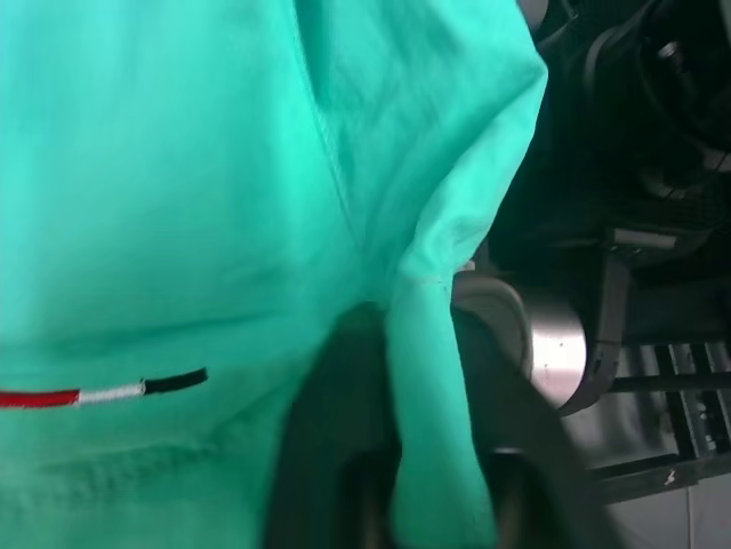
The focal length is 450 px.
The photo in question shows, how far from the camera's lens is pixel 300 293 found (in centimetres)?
9.9

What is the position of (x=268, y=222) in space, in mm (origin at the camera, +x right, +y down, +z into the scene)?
(-21, -12, 99)

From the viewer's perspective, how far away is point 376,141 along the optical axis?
99 mm

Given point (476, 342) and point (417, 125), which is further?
point (417, 125)

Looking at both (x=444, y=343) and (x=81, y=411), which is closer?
(x=444, y=343)

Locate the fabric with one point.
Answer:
[171,172]

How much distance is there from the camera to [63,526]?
0.275 feet

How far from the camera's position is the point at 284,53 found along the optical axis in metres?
0.101

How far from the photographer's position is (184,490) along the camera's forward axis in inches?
3.43

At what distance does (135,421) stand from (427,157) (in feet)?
0.258

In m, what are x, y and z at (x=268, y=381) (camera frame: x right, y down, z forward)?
(-0.020, 0.021, 0.092)

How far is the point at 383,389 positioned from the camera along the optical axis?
0.062 meters

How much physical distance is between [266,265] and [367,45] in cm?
5.3

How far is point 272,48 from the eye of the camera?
0.100 m

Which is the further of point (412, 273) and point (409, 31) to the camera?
point (409, 31)

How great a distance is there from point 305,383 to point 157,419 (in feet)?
0.122

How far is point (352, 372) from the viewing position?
66mm
